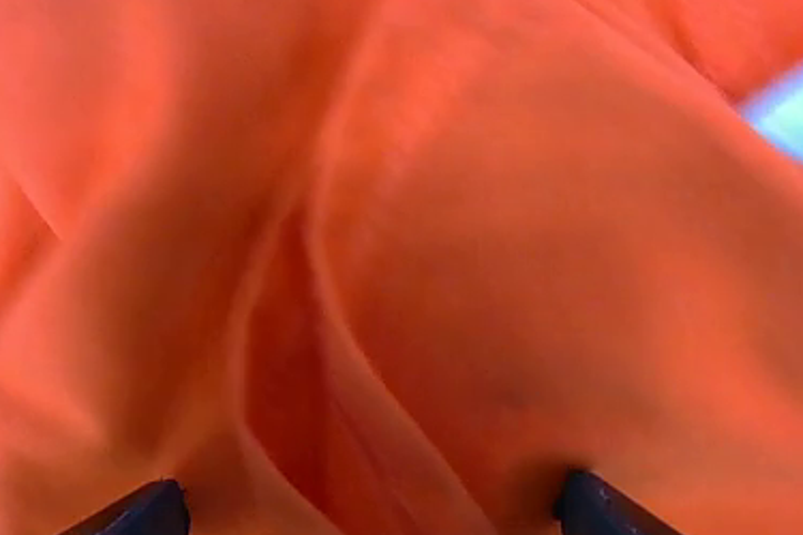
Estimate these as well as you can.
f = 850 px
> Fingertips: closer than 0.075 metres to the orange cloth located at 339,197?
yes
